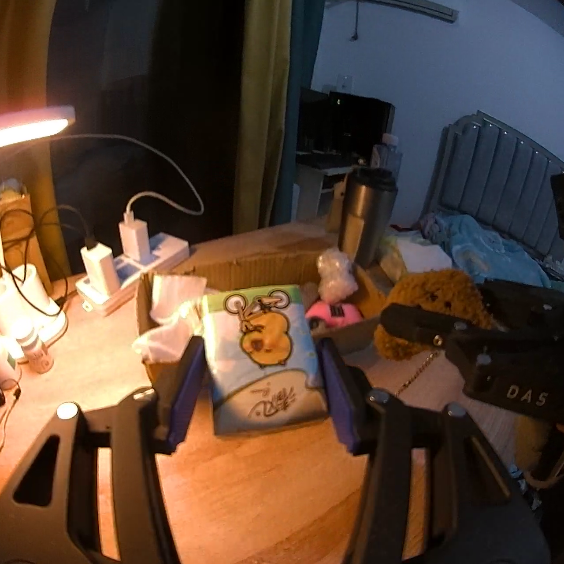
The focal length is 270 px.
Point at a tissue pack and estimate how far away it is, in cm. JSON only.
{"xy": [260, 346], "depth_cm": 10.6}
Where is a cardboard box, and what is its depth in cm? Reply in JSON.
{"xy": [269, 269], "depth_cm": 34.4}
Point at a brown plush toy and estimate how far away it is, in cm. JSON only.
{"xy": [450, 292], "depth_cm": 12.7}
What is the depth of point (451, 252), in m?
1.120
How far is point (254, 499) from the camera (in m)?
0.167
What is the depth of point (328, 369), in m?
0.099
